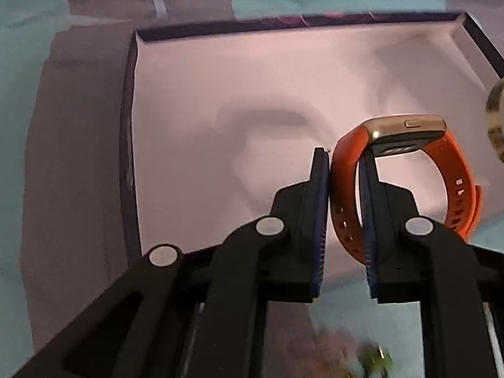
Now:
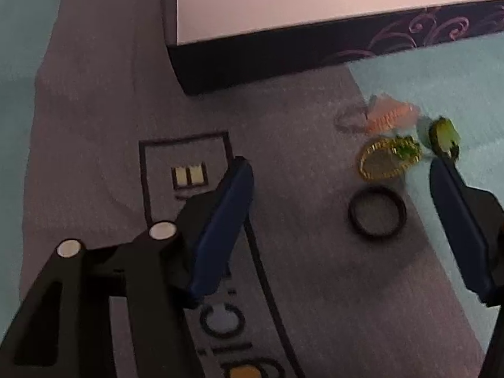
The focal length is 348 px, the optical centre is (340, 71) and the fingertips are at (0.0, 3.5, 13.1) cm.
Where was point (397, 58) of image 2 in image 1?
[347, 289]
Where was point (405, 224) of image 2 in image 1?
out of view
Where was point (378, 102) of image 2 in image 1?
[327, 334]
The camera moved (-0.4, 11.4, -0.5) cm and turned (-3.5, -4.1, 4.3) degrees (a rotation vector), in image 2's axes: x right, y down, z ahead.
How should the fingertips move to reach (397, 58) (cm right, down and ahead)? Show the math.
Same point in image 1: (347, 289)
Lens distortion: too large to triangulate
Depth ≈ 17.8 cm
Right of the camera = (x − centre x) × depth ÷ focal length = (397 − 340) × 17.8 ÷ 348 = 2.9 cm
Down from the camera = (y − centre y) × depth ÷ focal length = (58 − 71) × 17.8 ÷ 348 = -0.7 cm
Offset = (right, down, depth) − fingertips = (2.9, -0.7, 17.8) − (0.0, 3.5, 13.1) = (2.9, -4.2, 4.7) cm
Would the fingertips close on that exact spot? no
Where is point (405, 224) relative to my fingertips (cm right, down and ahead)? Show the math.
Same point in image 1: out of view, so can't triangulate
Depth ≈ 12.3 cm
Right of the camera ≈ 2.5 cm
Down from the camera ≈ 5.9 cm
Offset = (right, down, depth) − fingertips = (2.5, 5.9, 12.3) − (0.0, 3.5, 13.1) = (2.5, 2.4, -0.8) cm
Would the fingertips close on that exact spot? no
